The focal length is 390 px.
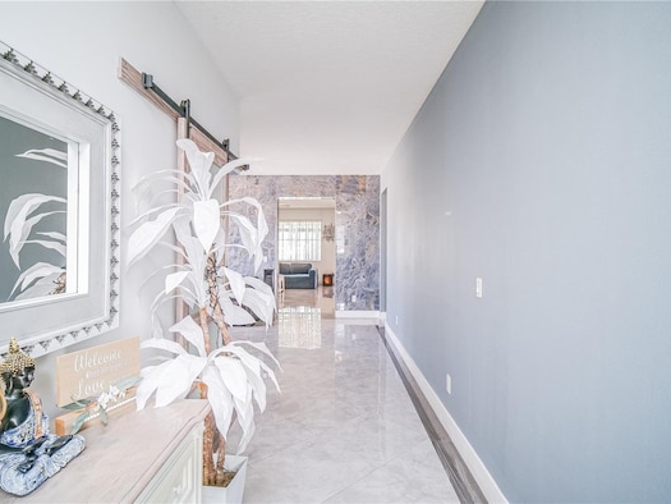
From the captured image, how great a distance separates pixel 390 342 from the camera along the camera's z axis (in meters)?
5.74

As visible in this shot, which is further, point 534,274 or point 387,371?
point 387,371

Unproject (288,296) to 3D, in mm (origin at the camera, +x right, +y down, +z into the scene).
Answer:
(-1380, 1270, 11253)

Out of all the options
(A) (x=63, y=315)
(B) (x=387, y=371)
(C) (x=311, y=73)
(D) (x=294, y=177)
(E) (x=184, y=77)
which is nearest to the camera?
(A) (x=63, y=315)

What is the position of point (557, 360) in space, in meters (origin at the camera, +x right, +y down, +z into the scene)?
(0.83, 0.40, 1.51)

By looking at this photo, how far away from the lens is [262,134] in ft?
15.9

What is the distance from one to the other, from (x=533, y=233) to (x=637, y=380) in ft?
2.42

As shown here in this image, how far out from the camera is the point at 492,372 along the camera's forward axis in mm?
2159

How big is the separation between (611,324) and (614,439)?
1.09 ft

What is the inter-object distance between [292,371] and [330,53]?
3.04m

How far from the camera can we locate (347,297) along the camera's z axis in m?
7.73

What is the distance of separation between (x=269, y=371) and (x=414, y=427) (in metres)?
1.75

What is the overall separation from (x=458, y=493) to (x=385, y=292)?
5.18 m

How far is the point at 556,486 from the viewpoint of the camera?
1.50m

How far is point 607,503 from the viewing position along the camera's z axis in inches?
48.5

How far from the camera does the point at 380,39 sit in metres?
2.58

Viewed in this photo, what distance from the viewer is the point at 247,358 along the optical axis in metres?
1.51

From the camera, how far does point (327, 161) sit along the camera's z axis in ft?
21.2

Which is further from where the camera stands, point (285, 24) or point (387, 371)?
point (387, 371)

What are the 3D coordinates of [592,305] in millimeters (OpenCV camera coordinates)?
(818, 170, 1304)

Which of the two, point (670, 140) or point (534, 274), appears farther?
point (534, 274)

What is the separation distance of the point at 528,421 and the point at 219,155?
2.41 metres

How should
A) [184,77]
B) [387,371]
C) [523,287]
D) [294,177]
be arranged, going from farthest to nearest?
[294,177] → [387,371] → [184,77] → [523,287]
